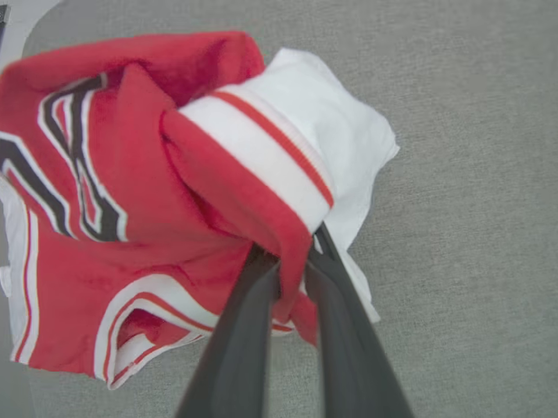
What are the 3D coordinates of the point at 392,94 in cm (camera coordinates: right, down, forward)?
(8.4, -8.5, 20.6)

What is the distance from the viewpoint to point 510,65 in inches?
7.91

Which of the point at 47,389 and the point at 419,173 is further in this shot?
the point at 47,389

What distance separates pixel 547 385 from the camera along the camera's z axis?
7.40 inches

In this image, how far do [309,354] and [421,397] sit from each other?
0.082 meters

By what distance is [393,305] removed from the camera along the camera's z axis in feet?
0.640

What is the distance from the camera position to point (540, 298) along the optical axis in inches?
7.41

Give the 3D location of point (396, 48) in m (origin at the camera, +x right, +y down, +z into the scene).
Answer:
(0.090, -0.123, 0.210)

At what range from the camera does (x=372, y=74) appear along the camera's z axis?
0.686ft

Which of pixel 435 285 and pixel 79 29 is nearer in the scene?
pixel 435 285

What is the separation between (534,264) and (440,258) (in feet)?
0.214

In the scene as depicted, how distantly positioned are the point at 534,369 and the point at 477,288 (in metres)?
0.070

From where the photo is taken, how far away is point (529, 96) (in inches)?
7.76

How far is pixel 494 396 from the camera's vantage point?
19.0 centimetres

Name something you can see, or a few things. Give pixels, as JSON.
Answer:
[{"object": "garment", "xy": [142, 192]}]

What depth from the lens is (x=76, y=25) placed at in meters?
0.257

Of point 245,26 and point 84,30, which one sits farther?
point 84,30

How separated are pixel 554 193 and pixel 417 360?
15.2 cm
